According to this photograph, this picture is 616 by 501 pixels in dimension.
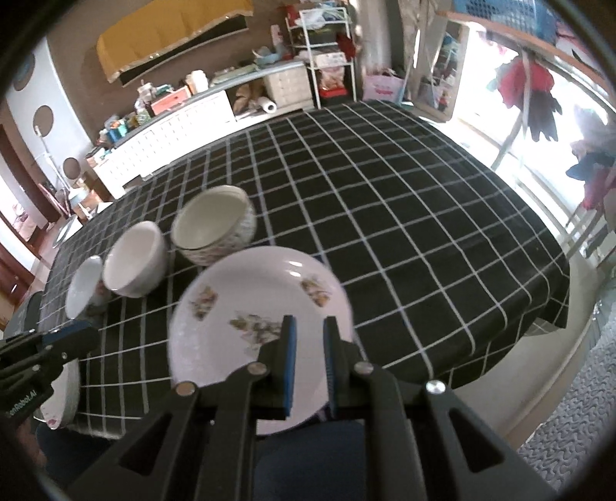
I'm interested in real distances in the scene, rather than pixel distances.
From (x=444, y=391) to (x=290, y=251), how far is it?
0.187 meters

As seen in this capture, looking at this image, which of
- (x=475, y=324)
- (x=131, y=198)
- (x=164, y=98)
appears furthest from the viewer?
(x=164, y=98)

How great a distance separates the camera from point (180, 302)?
219 mm

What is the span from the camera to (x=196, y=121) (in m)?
1.295

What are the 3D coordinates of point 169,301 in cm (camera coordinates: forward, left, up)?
(26.5, 18.2, -5.2)

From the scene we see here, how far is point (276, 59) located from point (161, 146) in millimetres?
1065

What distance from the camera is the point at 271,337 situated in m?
0.213

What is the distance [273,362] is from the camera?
3.42 inches

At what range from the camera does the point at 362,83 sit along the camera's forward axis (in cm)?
139.1

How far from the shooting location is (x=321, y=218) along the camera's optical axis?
0.297 meters

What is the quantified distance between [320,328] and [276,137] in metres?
0.413

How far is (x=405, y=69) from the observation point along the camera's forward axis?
1256 millimetres

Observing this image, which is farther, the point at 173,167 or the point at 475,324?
the point at 173,167

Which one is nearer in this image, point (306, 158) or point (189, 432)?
point (189, 432)

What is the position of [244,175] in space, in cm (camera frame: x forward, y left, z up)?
(38.8, 11.6, 15.1)

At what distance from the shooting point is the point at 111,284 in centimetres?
23.2

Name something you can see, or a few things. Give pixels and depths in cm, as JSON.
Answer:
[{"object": "shelf rack", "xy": [327, 77], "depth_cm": 130.7}, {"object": "long white cabinet", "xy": [185, 123], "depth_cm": 126.4}, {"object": "floral plate", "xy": [262, 308], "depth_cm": 23.0}]

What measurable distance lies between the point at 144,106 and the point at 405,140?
5.417ft
